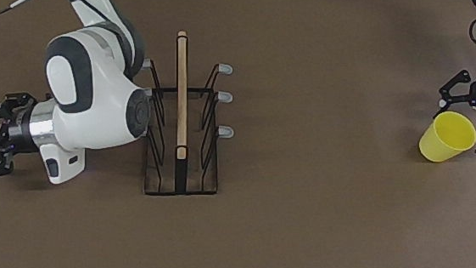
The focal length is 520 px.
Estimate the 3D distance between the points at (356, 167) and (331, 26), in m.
0.352
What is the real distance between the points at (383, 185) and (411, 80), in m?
0.269
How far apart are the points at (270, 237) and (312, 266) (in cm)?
8.2
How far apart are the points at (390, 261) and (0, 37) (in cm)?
89.3
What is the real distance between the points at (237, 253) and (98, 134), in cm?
33.5
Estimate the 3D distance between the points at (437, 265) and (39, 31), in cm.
90.6
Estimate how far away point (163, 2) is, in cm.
122.3
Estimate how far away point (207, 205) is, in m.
0.932
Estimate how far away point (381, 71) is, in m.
1.108
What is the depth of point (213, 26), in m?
1.181
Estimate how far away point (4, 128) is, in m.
0.868
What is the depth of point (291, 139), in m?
1.014
